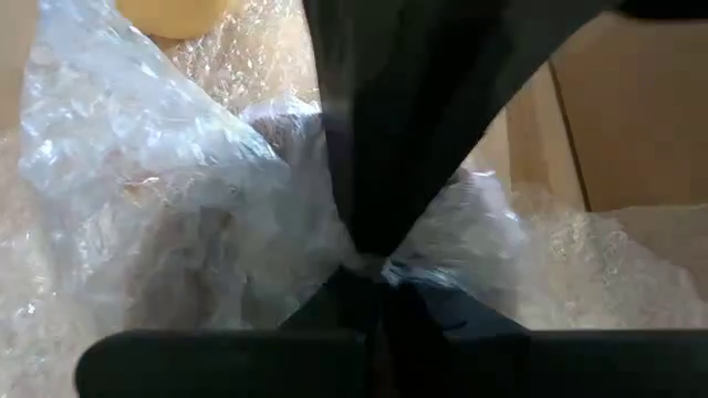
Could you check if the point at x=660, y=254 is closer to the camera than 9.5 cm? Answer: No
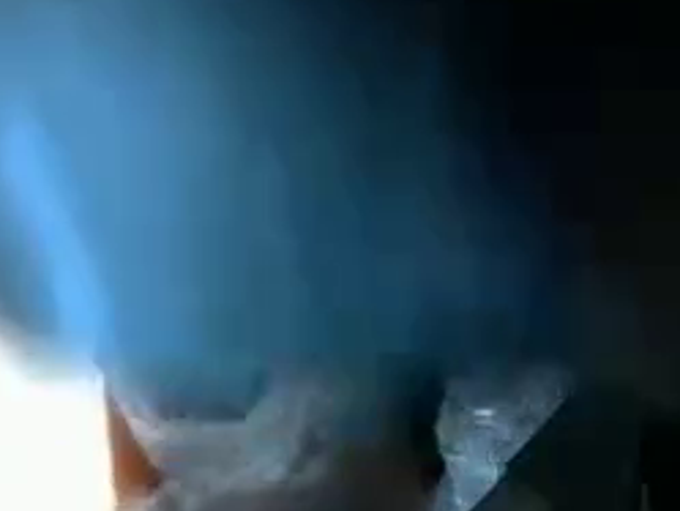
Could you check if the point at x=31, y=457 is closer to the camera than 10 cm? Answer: No
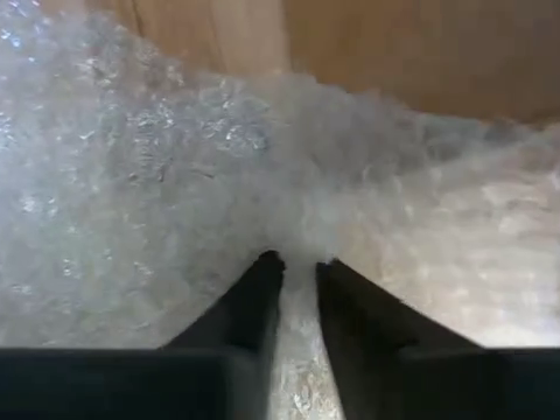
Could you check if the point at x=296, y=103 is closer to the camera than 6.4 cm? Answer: No
